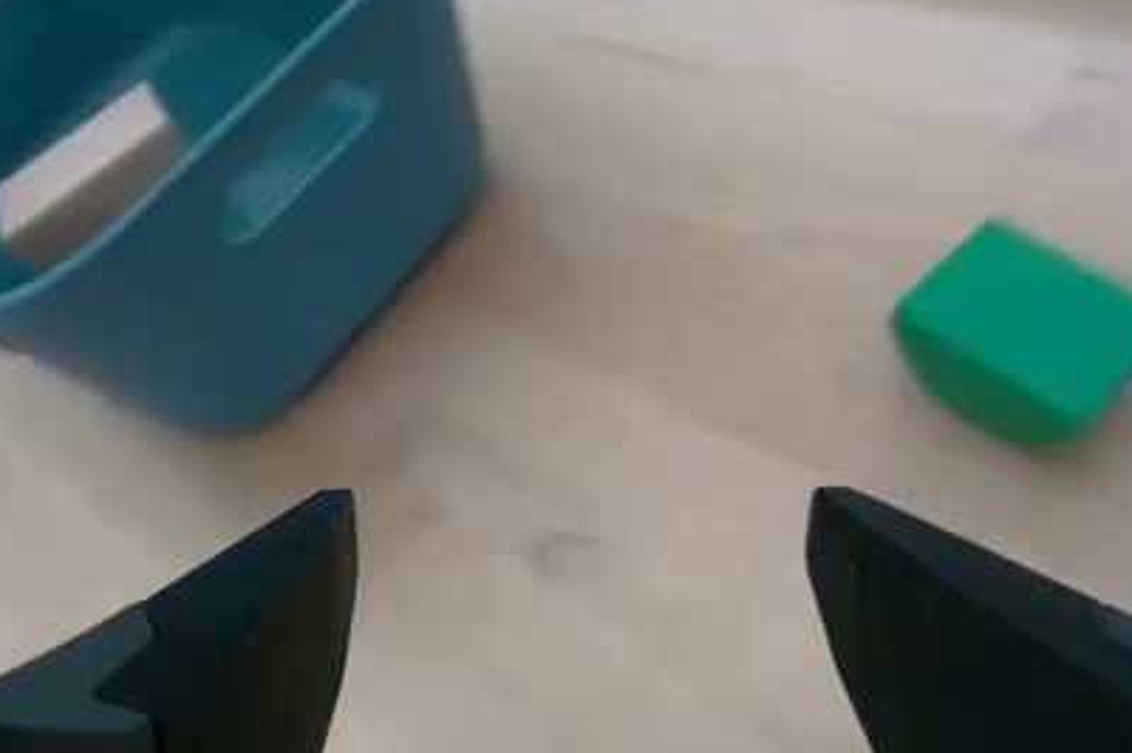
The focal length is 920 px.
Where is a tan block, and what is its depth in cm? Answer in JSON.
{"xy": [89, 165], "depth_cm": 27.1}
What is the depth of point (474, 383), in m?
0.220
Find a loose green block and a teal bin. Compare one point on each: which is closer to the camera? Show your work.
Loose green block: pixel (1034, 326), depth ≈ 16.1 cm
Teal bin: pixel (346, 165), depth ≈ 20.1 cm
Compare the depths: 16.1 < 20.1
Closer: loose green block
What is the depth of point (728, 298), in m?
0.210
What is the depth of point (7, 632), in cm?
22.3
